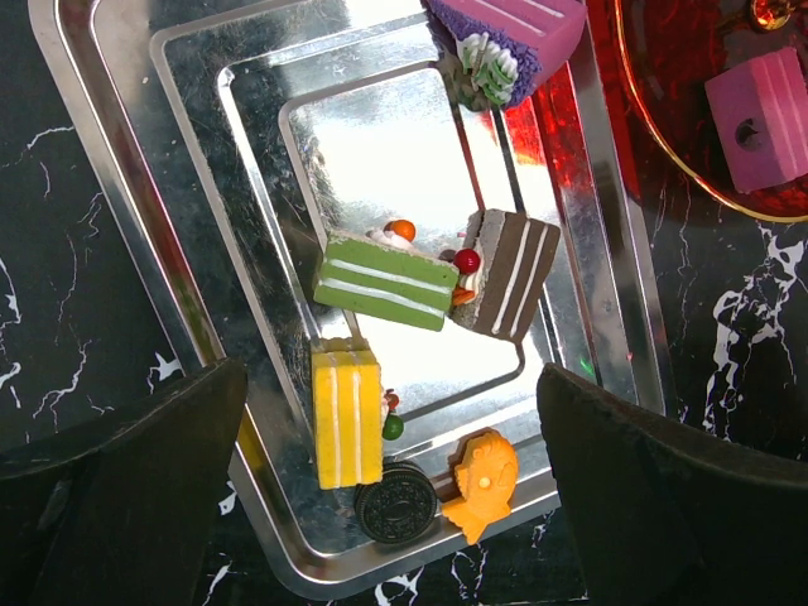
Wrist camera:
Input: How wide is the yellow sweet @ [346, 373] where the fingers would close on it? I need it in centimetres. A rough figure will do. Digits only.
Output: 3
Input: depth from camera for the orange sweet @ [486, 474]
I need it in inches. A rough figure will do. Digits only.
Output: 11
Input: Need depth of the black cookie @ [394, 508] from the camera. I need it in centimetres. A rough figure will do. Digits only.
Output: 28
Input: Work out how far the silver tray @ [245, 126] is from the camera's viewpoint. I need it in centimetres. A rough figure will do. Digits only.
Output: 24
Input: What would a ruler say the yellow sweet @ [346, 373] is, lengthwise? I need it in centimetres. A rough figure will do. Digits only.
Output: 7
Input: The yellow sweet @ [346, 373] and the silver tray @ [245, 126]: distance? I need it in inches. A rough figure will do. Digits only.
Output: 5
